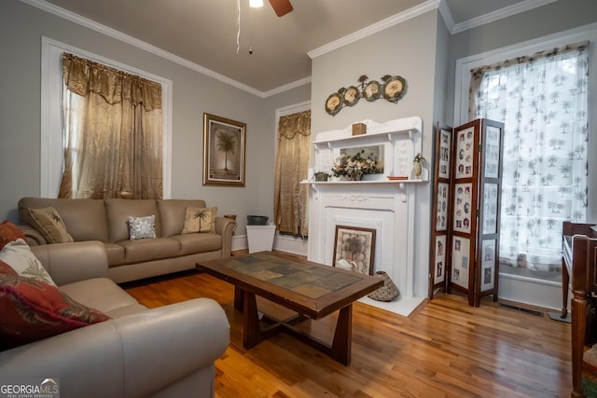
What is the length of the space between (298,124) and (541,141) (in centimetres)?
319

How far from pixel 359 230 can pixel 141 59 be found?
3686 mm

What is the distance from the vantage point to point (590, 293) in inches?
52.7

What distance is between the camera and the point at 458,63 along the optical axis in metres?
3.03

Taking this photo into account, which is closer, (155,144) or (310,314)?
(310,314)

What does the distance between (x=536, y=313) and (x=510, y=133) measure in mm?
1776

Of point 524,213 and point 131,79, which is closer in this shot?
point 524,213

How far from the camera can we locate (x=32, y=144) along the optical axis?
9.23 feet

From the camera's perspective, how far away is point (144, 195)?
3.62 m

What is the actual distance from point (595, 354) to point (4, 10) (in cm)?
521

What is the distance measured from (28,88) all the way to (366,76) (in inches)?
146

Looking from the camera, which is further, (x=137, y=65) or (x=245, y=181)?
(x=245, y=181)

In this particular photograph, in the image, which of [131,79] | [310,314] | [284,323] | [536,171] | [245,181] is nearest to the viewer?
[310,314]

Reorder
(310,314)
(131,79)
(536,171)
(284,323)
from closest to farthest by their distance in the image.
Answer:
(310,314) < (284,323) < (536,171) < (131,79)

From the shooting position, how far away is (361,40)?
320cm

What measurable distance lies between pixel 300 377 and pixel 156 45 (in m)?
4.24

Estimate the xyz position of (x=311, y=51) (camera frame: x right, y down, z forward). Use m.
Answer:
(0.17, -2.03, 3.61)

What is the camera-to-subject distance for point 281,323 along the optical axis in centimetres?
204

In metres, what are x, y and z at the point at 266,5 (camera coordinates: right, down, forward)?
(-0.33, -2.00, 2.69)

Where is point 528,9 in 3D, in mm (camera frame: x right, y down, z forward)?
(2326, -1916, 2648)

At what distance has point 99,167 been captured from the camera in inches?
127

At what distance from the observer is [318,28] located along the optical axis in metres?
3.11

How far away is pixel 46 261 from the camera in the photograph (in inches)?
65.3
